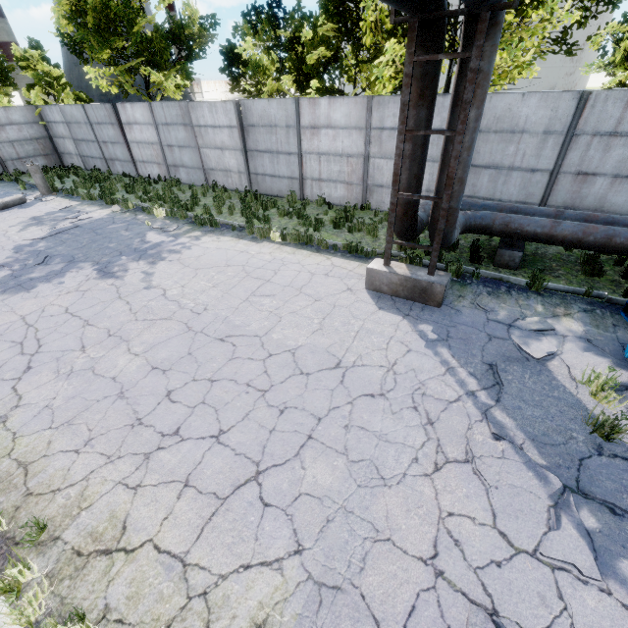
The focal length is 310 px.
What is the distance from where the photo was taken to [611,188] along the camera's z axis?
8.53 metres

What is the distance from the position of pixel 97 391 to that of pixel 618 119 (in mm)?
12951

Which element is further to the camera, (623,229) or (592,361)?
(623,229)

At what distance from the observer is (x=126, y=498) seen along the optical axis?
149 inches

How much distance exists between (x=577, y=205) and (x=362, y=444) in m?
9.79

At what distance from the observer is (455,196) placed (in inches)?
246

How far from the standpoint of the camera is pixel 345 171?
39.8 ft

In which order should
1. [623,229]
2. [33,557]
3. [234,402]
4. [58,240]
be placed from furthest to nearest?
1. [58,240]
2. [623,229]
3. [234,402]
4. [33,557]

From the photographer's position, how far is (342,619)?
113 inches

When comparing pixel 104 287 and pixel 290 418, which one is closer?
pixel 290 418

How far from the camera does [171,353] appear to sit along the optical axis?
5.89 m

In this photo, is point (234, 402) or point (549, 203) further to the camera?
point (549, 203)

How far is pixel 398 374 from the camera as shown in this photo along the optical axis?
5.29 metres

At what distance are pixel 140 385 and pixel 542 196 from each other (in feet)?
38.0

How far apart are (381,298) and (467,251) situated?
376 cm

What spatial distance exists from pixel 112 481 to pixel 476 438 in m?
4.75

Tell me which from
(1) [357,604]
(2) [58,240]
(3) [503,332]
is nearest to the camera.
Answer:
(1) [357,604]

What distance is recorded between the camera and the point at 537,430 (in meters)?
4.33

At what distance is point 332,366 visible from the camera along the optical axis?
5.48m

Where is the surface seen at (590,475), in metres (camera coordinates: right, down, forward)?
(3.37, 1.97, 3.83)

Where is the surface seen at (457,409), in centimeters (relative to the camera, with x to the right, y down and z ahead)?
(214, 142, 467)

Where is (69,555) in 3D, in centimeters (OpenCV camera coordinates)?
(-259, 256, 333)

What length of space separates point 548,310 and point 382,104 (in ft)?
27.1
